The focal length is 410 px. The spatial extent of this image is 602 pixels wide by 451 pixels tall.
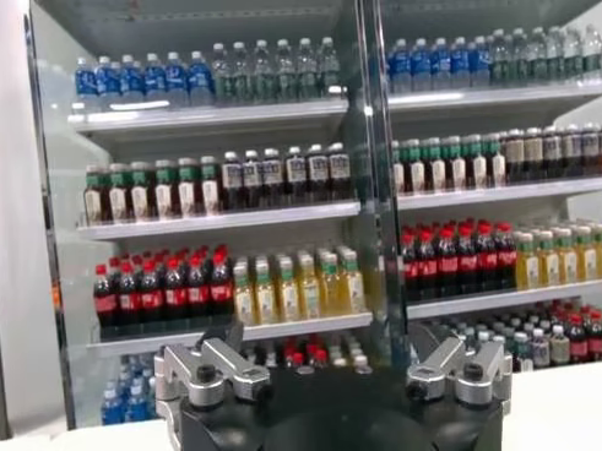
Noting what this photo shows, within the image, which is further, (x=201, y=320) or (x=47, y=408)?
(x=47, y=408)

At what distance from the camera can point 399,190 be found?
1.373m

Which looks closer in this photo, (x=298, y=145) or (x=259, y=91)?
(x=259, y=91)

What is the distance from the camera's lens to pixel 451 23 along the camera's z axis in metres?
1.544

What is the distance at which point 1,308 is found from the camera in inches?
70.78

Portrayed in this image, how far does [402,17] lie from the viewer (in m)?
1.469

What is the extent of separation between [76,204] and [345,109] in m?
0.915

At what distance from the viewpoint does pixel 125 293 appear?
4.103 ft

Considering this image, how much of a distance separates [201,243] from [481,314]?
112.8 cm

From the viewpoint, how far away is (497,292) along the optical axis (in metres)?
1.367

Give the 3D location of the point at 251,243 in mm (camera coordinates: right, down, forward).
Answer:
(-190, 69, 1574)

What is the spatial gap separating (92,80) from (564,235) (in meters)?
1.668

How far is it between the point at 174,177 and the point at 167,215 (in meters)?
0.123

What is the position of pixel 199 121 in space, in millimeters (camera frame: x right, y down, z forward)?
(-322, -327, 1285)

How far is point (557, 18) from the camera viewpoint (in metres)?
1.595

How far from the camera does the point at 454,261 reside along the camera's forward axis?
4.466 feet

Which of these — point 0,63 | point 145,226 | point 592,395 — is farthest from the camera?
point 0,63

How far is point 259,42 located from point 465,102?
0.737 m

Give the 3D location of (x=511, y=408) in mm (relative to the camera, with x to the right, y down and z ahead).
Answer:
(270, 234, 509)

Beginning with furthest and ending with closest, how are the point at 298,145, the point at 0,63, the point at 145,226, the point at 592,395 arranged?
the point at 0,63, the point at 298,145, the point at 145,226, the point at 592,395

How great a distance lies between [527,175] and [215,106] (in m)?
1.116

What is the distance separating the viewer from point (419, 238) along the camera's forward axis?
54.23 inches

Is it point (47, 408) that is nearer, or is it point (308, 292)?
point (308, 292)
